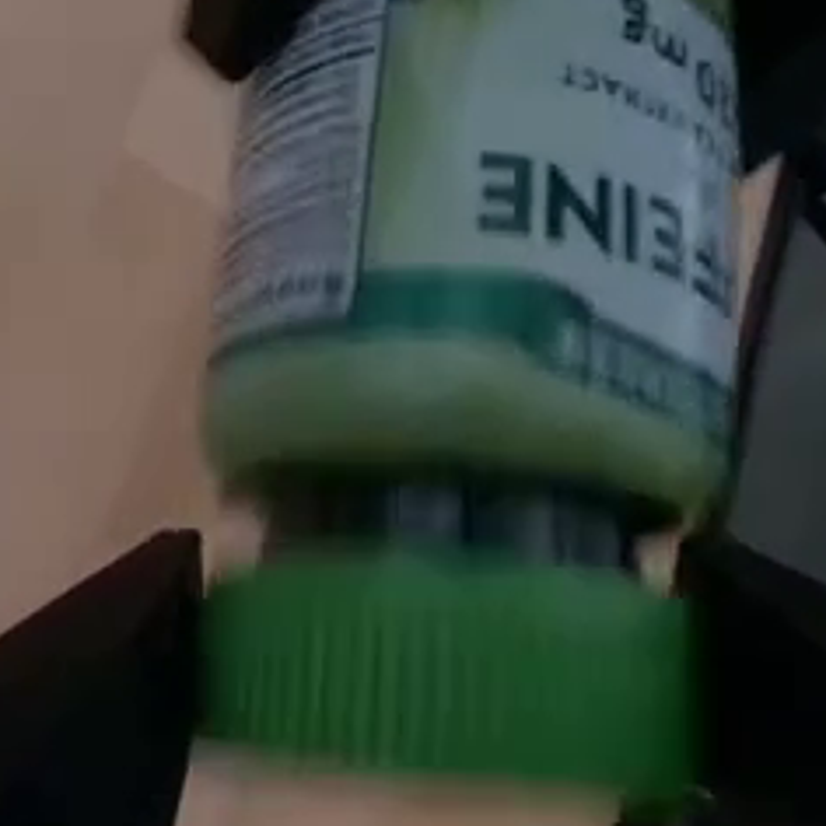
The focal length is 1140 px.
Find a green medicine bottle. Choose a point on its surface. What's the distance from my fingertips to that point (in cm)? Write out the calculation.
Where the fingertips would meet: pixel (458, 597), depth ≈ 11.0 cm
Green medicine bottle: pixel (474, 299), depth ≈ 9.2 cm
Forward = object depth - fingertip depth = 9.2 - 11.0 = -1.8 cm
Right of the fingertips ≈ 0.0 cm
Down from the fingertips ≈ -2.7 cm
Distance = √(forward² + right² + down²) = √((-1.8)² + 0.0² + (-2.7)²) = 3.2 cm
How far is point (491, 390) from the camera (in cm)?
9.0
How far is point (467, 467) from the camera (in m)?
0.09
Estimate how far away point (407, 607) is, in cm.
8.7
